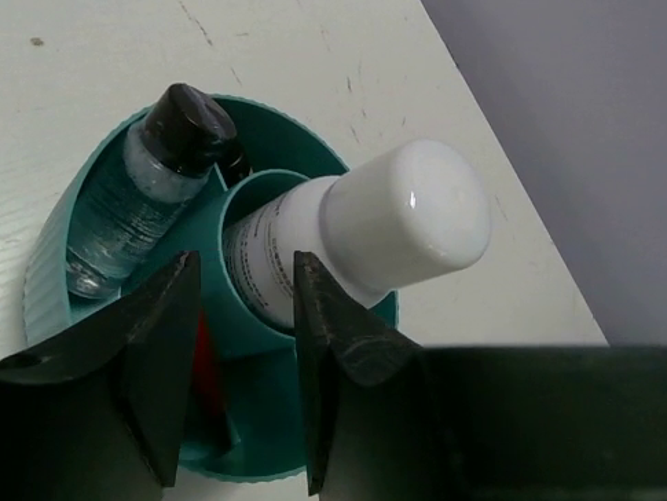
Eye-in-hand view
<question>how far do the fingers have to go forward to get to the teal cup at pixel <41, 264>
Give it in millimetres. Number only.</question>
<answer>20</answer>
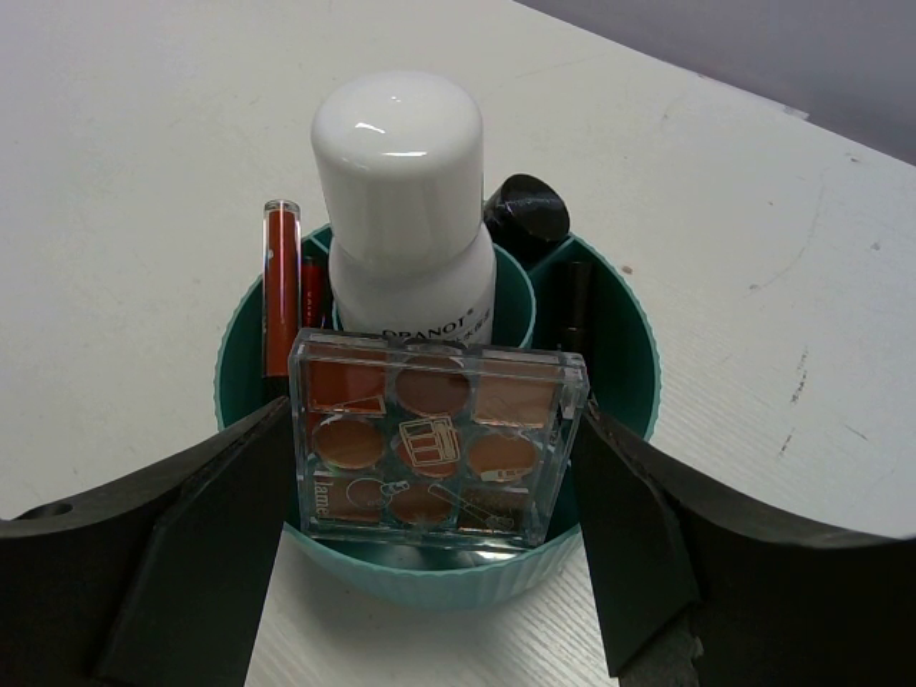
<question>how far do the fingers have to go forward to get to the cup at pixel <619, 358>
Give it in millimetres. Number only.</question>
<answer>51</answer>
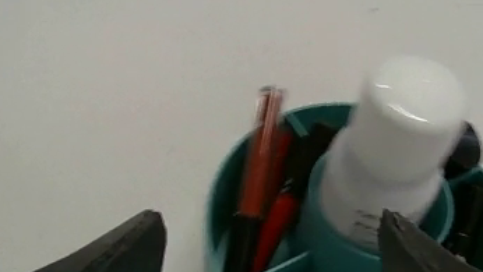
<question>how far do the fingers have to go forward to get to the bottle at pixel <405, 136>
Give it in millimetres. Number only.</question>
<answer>39</answer>
